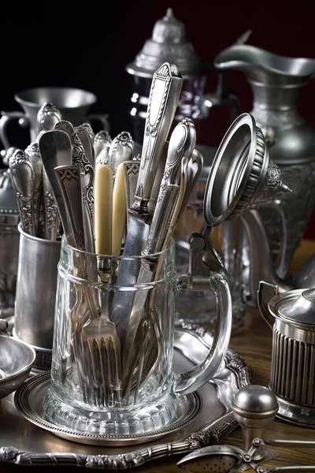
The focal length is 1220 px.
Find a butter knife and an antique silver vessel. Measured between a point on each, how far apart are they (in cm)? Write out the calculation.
Butter knife: at (144, 183), depth ≈ 90.3 cm
Antique silver vessel: at (161, 54), depth ≈ 142.2 cm
Offset in the image plane ≈ 17.4 cm
Depth offset = 142.2 − 90.3 = 51.9 cm
Total distance = √(offset in the image plane² + depth offset²) = √(17.4² + 51.9²) = 54.7 cm
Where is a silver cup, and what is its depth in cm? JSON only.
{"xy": [36, 296], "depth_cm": 101.8}
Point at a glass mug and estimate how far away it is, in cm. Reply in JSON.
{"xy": [130, 358], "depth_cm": 91.0}
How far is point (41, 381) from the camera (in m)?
0.983
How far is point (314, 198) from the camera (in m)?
1.271
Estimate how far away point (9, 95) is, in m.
1.797
